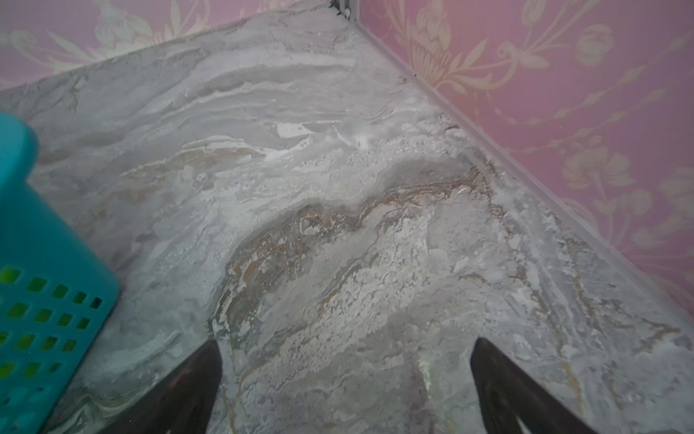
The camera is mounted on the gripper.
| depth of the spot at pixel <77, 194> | 21.4 cm |
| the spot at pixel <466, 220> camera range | 18.9 cm |
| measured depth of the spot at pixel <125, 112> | 26.6 cm |
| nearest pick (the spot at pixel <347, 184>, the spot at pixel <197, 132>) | the spot at pixel <347, 184> |
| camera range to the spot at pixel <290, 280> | 17.2 cm |
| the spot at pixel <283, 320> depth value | 16.0 cm |
